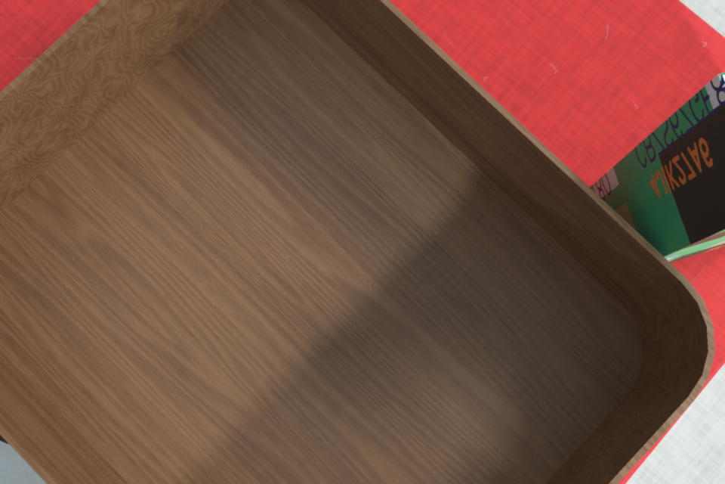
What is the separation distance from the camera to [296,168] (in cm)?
42.9

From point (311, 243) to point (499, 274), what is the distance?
3.30 inches

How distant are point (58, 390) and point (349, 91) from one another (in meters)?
0.18

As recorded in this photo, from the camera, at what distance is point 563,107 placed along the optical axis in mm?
438

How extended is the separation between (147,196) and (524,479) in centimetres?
20.5

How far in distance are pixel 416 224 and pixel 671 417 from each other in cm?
14.1

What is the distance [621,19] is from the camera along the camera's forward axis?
445mm

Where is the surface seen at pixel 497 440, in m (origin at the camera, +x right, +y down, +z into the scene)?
(0.058, 0.085, 0.411)

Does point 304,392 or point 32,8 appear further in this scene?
point 32,8

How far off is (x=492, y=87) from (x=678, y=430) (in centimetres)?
71.5

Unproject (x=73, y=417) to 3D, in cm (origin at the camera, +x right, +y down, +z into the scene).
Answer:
(-12.3, 7.5, 41.1)

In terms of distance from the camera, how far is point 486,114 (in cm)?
36.6

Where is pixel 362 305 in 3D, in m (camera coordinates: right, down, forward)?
(0.000, 0.028, 0.420)

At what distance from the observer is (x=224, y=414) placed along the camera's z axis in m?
0.41

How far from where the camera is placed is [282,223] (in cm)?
42.5

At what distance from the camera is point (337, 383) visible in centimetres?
41.4

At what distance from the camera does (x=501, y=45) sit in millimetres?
442

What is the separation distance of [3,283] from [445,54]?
21.6 centimetres

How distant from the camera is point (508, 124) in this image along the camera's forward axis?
0.36m
